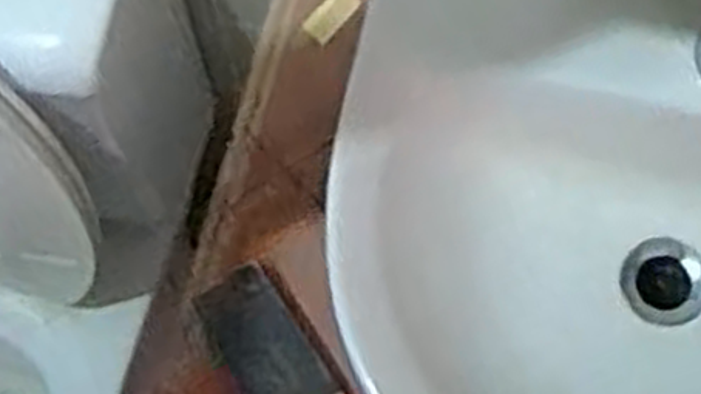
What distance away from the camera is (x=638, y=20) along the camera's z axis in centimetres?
74.7

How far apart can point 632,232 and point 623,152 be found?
0.193 ft

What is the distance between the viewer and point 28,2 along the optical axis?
844 mm

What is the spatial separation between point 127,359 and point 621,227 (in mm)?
498

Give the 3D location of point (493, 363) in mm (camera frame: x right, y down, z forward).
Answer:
(101, 118, 834)

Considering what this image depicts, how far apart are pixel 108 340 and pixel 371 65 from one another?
1.558 ft

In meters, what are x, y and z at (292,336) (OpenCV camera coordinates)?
(-0.037, 0.089, 0.766)

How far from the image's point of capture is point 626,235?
2.746ft

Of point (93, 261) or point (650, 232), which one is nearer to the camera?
point (650, 232)

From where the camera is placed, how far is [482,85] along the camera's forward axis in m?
0.757

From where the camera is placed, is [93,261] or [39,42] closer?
[39,42]

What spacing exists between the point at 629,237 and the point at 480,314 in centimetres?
11.9

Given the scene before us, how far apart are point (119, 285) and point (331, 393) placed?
422 millimetres

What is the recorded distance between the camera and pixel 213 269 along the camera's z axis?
0.828 metres

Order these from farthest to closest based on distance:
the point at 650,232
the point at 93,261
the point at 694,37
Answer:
the point at 93,261, the point at 650,232, the point at 694,37

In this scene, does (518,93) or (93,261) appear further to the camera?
(93,261)

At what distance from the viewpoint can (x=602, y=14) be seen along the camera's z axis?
0.748 metres

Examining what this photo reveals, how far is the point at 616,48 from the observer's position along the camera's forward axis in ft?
2.444

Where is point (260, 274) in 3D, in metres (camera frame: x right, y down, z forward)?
(-0.059, 0.051, 0.780)

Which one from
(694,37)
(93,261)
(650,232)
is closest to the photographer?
(694,37)

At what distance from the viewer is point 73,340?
1.115 m

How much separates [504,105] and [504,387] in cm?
20.2

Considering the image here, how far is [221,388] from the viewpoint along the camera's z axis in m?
0.774
